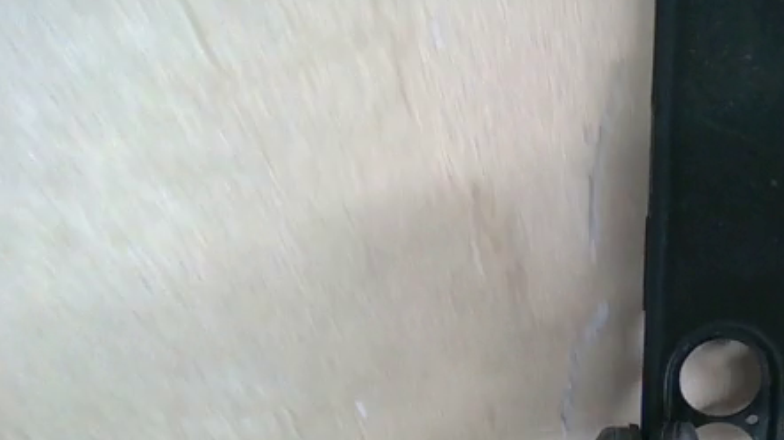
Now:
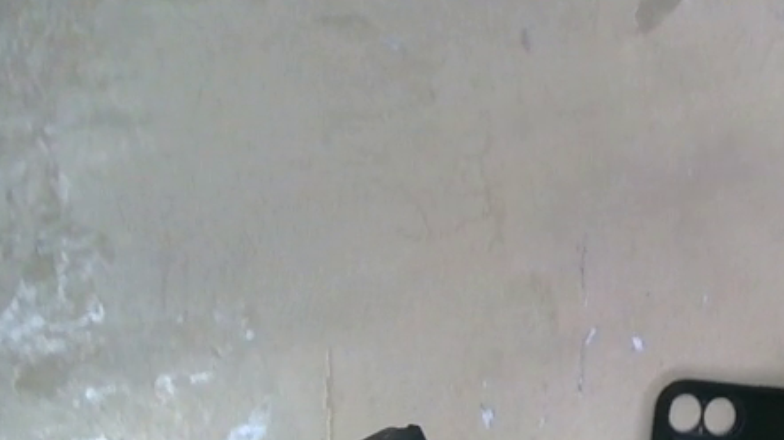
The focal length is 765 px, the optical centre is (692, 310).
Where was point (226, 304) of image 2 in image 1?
out of view
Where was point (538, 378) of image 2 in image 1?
[477, 401]
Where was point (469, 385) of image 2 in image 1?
[325, 413]
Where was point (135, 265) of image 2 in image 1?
out of view
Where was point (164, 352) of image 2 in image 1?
out of view
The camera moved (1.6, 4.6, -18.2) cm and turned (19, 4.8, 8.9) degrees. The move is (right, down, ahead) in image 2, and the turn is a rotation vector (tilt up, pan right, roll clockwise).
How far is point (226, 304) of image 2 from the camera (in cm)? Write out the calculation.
Match in image 1: out of view, so can't triangulate
Depth by eye ≈ 26.9 cm
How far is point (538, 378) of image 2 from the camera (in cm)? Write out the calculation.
Match in image 1: (477, 401)
Lens distortion: small
Corrected for the turn = (477, 401) rotated by (-19, -4.8, -8.9) degrees = (418, 730)
Parallax in y = 730 − 378 = 352 px
Pixels from centre = 730 − 310 = 420 px
Depth = (focal length × move down − pixels from centre × move ahead) / parallax = (765 × 4.6 − 420 × (-18.2)) / 352 = (3519 − (-7644)) / 352 = 11163 / 352 = 31.7 cm
